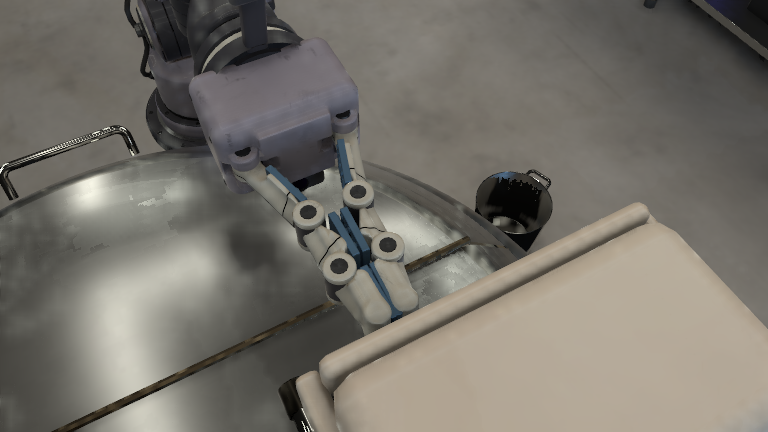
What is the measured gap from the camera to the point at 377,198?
0.56 meters

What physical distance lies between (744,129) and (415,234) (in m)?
1.89

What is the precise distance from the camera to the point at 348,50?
7.256ft

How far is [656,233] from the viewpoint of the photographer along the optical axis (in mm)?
241

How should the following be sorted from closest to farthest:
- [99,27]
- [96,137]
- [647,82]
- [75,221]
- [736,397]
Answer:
[736,397] → [75,221] → [96,137] → [647,82] → [99,27]

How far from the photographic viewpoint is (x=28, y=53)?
2194mm

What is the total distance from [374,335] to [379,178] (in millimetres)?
383

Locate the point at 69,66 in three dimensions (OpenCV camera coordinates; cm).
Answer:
(-109.6, -52.1, 215.9)

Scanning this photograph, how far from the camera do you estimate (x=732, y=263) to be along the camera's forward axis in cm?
173.2

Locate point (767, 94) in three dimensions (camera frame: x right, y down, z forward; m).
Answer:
(1.301, -0.412, 2.101)

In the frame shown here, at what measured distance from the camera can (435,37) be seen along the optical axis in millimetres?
2253

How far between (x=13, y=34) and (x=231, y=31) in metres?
2.37

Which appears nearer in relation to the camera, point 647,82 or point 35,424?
point 35,424

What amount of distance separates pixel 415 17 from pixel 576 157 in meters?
0.83

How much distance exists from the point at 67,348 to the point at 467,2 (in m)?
2.17

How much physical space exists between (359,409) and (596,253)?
108 mm

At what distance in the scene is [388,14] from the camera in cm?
232.3

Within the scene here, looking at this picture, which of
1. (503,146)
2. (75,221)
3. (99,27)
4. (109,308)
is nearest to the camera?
(109,308)

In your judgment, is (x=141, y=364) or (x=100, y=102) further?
(x=100, y=102)

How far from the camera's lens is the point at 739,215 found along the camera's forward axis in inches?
71.78

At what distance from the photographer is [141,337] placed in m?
0.48

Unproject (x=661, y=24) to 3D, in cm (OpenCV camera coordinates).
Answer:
(103.0, -71.1, 230.0)

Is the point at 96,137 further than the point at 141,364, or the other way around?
the point at 96,137
